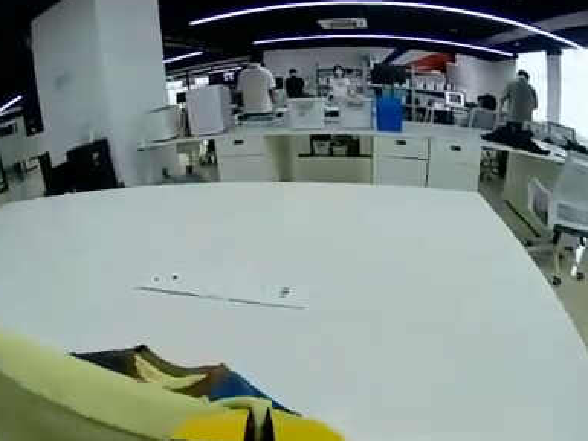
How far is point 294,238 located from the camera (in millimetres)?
655

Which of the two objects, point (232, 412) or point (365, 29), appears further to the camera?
point (365, 29)

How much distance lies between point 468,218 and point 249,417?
2.559ft

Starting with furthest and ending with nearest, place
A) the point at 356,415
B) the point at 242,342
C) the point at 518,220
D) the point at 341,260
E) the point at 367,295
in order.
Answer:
the point at 518,220 > the point at 341,260 > the point at 367,295 > the point at 242,342 > the point at 356,415

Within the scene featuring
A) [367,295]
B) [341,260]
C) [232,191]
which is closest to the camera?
[367,295]

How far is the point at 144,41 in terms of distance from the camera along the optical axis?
8.813 ft

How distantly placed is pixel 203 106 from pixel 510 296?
7.803ft

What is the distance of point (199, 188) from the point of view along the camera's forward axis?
1.06 metres

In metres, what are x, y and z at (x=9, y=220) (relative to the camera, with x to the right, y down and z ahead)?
(-1.256, -0.049, 1.026)

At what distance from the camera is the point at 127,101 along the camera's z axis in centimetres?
255.7

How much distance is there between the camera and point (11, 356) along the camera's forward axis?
114mm

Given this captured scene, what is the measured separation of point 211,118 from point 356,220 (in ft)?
6.47

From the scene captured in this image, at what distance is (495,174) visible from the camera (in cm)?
430.6

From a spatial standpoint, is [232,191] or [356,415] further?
[232,191]

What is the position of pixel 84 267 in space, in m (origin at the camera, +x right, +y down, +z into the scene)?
(-0.451, 0.093, 0.585)

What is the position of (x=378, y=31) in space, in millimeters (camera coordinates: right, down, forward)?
(1793, -3871, 5586)

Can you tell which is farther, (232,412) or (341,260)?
(341,260)

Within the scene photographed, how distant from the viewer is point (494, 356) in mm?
328

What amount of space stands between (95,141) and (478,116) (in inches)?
168.70

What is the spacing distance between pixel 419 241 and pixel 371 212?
0.17 meters

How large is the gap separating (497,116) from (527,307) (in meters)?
3.88

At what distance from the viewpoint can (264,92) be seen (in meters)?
4.14

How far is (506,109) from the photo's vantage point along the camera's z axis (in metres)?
3.28
